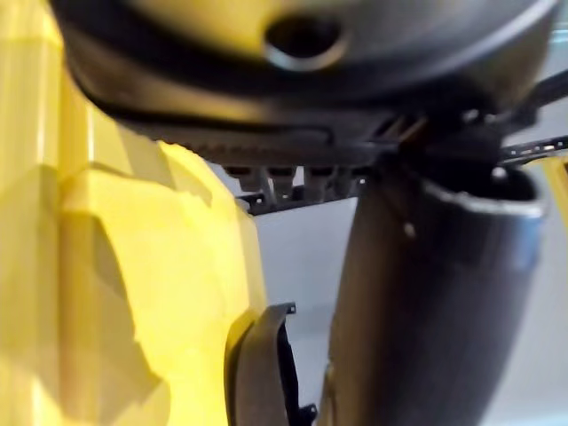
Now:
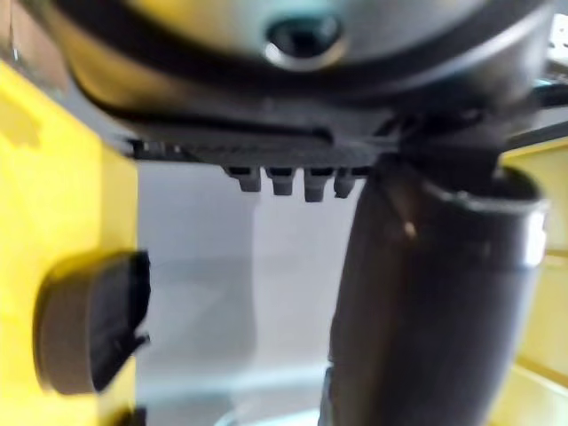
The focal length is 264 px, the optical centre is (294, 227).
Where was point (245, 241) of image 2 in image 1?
hidden
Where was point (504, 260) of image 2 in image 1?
on the gripper
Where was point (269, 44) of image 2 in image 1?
moved
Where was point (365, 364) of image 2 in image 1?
on the gripper
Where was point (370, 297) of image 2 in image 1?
on the gripper
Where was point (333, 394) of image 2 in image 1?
on the gripper
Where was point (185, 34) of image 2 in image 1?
on the gripper
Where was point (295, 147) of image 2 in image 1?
on the gripper
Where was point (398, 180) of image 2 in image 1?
on the gripper
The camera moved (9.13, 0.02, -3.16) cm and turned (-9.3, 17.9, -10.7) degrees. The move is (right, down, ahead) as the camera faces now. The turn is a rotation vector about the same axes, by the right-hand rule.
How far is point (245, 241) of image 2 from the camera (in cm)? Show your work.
In image 1: hidden, so can't triangulate
Estimated depth ≈ 73.7 cm
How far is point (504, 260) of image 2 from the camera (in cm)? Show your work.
In image 1: it moves with the camera, so can't triangulate
Estimated depth ≈ 4.1 cm
